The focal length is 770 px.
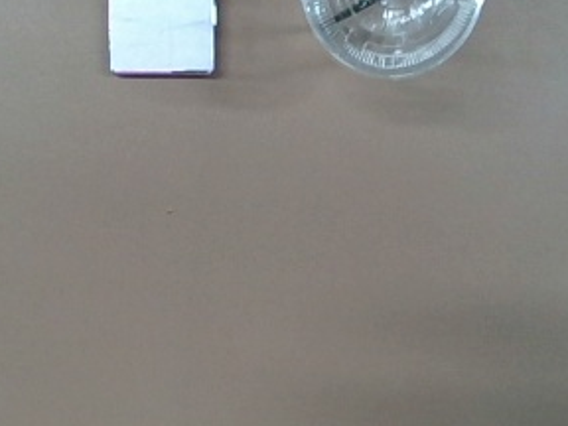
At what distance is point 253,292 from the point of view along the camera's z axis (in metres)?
0.583

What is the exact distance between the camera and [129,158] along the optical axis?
0.564 metres

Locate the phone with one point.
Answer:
(162, 10)

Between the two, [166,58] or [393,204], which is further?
[393,204]

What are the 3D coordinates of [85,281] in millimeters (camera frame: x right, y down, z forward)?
(-152, 52, 574)

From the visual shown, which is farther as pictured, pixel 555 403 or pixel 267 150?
pixel 555 403

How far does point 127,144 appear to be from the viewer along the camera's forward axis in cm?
56.2

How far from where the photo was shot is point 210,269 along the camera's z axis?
0.579 m

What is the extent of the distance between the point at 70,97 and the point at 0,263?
0.138 m

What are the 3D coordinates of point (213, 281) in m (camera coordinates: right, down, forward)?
(-0.054, 0.052, 0.580)

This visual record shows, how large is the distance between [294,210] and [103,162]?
14.7 cm

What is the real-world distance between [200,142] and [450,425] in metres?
0.294

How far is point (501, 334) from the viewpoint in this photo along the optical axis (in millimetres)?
599

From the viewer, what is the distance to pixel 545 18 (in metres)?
0.567

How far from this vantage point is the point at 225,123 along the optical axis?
565 millimetres

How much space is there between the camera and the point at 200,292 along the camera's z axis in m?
0.581

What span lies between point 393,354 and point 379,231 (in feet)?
0.317
